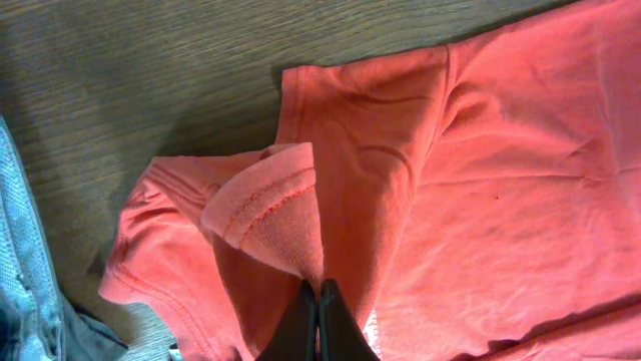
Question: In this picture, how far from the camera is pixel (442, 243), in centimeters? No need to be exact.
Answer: approx. 25 centimeters

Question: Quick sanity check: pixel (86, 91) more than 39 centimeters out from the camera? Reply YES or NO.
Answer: NO

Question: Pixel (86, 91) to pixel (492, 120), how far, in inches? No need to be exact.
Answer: approx. 11 inches

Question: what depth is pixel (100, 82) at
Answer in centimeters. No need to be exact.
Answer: approx. 20 centimeters

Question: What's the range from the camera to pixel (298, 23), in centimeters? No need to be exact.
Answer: approx. 20 centimeters

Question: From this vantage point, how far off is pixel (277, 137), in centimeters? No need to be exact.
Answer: approx. 22 centimeters

